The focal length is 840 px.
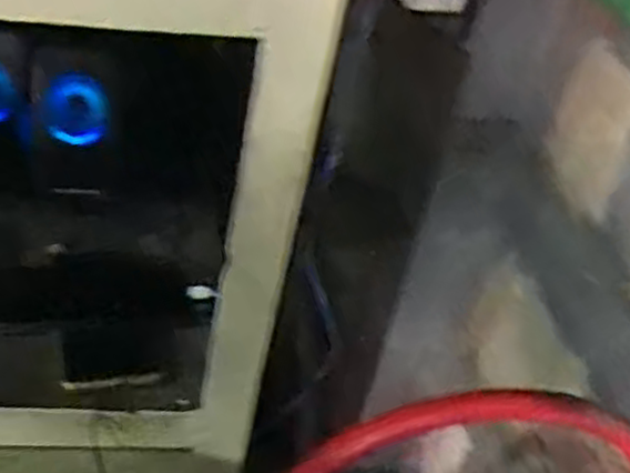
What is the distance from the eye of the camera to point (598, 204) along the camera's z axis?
82.7 cm

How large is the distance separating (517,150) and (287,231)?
438mm

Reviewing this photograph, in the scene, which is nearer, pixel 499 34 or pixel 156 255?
pixel 156 255

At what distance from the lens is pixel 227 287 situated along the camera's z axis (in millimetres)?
535

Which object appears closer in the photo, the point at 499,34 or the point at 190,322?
the point at 190,322

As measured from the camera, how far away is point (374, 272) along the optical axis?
0.97 metres

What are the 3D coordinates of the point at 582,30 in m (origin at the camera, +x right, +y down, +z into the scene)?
(0.218, -0.169, 0.742)

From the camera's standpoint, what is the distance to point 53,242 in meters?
0.72

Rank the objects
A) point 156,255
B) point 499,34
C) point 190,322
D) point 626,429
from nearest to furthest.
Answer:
1. point 626,429
2. point 190,322
3. point 156,255
4. point 499,34

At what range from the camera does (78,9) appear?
396 mm

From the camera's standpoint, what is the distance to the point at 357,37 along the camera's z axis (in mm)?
848

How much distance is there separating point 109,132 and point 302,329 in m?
0.35

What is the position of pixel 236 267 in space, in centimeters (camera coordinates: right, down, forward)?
(-4.9, 1.9, 52.7)

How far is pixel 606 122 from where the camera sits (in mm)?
783

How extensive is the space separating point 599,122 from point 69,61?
1.539 feet

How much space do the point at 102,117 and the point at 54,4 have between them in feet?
1.23

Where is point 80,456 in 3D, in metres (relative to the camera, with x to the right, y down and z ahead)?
(-0.216, 0.203, 0.747)

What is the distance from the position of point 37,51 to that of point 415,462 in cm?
71.2

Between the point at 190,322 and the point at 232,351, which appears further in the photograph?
the point at 190,322

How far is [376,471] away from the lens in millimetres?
1141

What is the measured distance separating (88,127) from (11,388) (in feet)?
0.86

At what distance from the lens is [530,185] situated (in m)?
0.90

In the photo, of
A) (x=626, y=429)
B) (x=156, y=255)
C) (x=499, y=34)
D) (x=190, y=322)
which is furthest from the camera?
(x=499, y=34)
